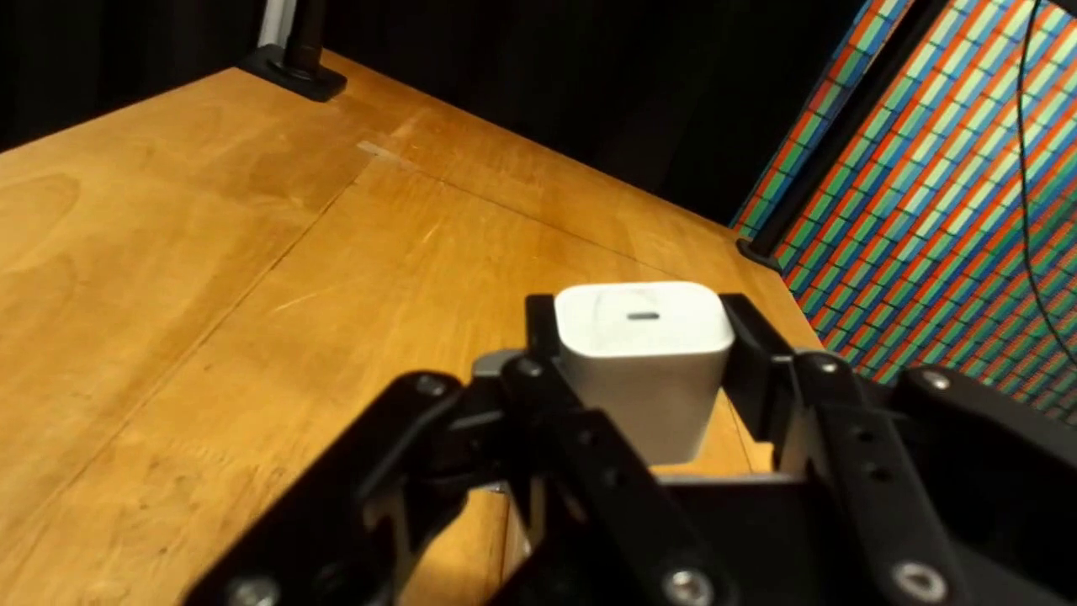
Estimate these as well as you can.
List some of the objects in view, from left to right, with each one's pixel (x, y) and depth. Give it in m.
black curtain: [64, 63]; 0.543 m
black metal pole: [296, 67]; 0.580 m
black curtain: [687, 103]; 0.730 m
black metal pole: [890, 61]; 0.639 m

